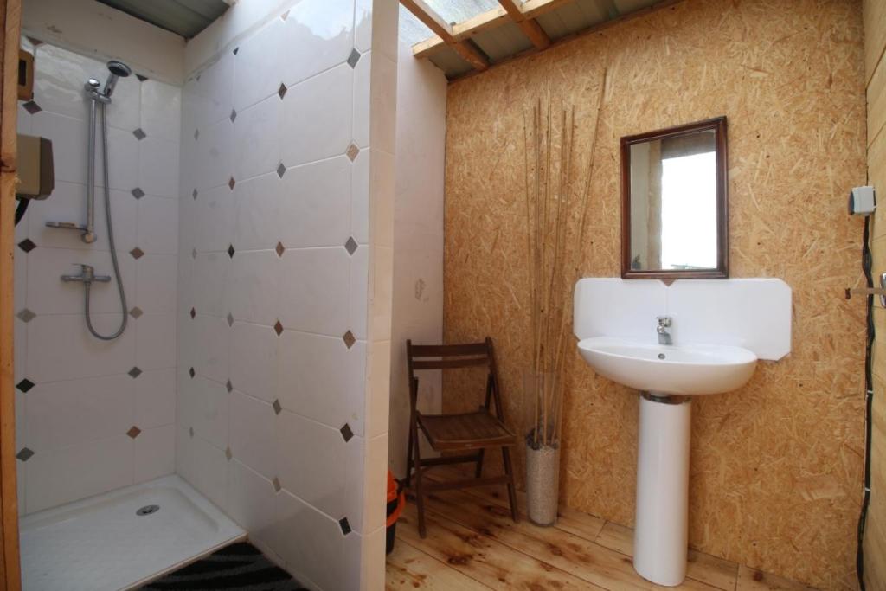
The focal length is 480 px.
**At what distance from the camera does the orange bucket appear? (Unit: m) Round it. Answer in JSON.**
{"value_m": 1.8}

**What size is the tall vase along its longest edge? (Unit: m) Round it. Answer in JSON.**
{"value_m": 0.7}

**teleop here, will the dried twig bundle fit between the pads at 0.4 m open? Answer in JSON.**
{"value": true}

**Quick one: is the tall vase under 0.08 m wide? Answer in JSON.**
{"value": false}

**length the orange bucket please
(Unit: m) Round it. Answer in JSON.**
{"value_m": 0.3}

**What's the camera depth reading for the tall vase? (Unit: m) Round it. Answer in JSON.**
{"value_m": 2.1}

